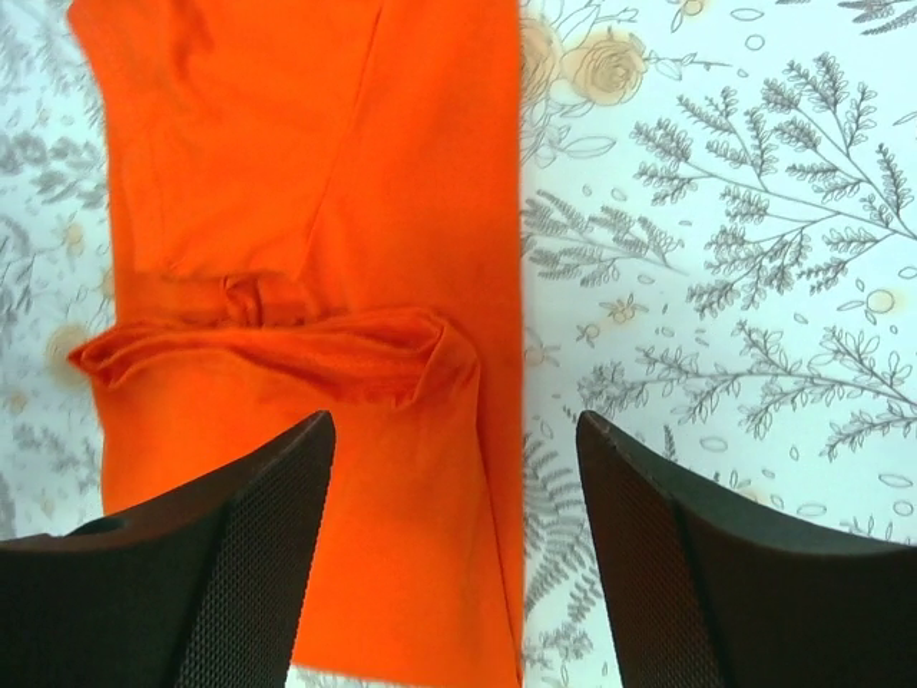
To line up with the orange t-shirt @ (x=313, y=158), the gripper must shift left.
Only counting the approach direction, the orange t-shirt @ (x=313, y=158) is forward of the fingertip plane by 145 mm.
